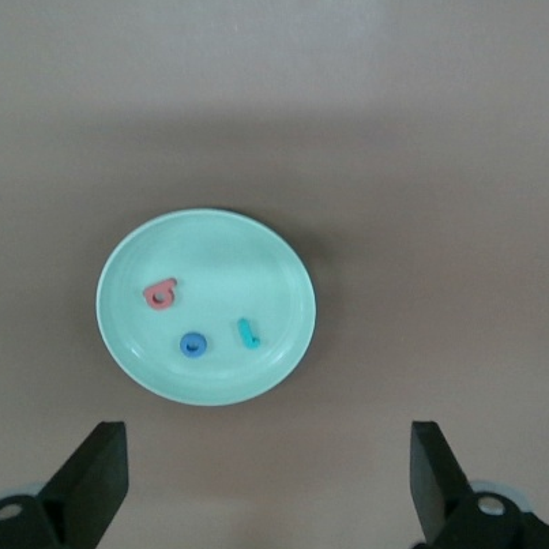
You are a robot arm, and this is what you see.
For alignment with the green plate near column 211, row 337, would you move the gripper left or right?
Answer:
Left.
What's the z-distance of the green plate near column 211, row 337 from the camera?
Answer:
0.514 m.
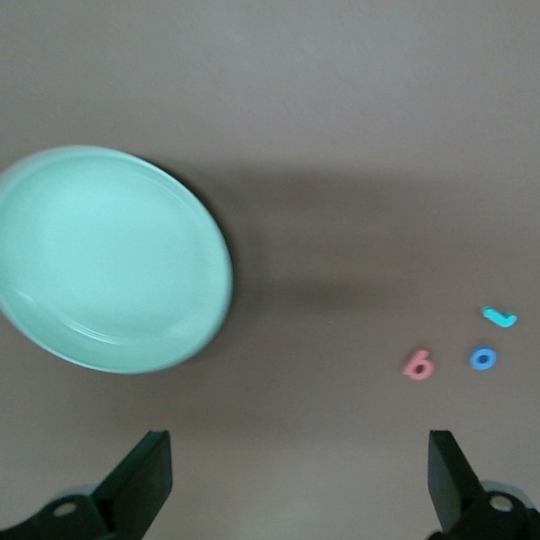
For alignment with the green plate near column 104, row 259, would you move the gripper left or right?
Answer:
Left.
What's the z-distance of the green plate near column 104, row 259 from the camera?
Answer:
0.381 m.
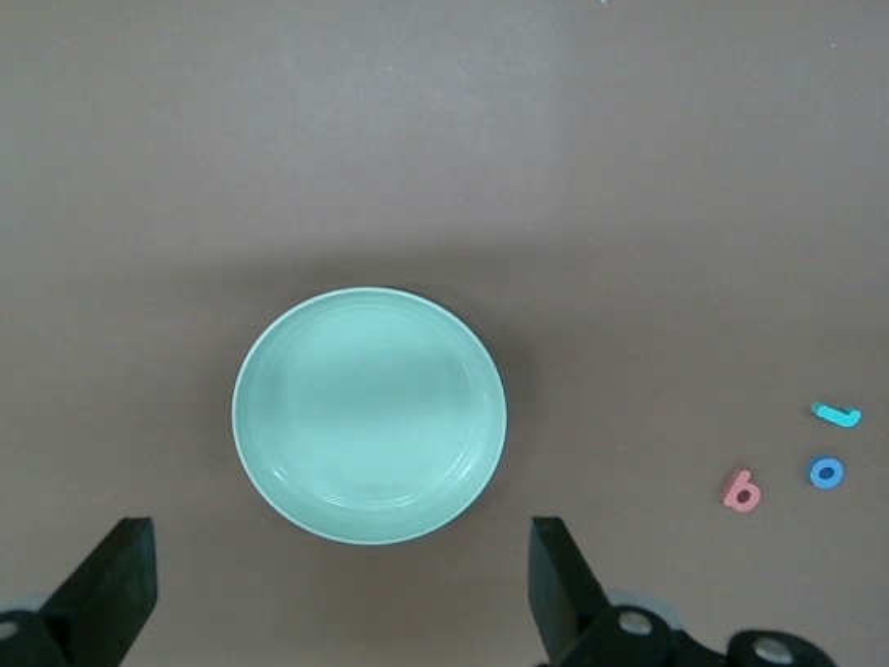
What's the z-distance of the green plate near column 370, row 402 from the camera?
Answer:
0.476 m.
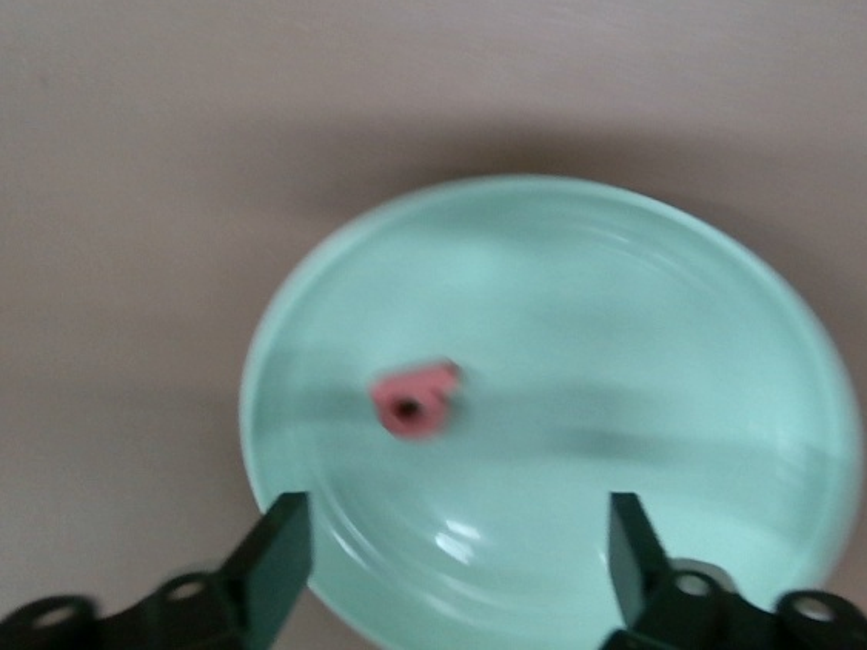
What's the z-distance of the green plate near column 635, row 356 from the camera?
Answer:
0.199 m.
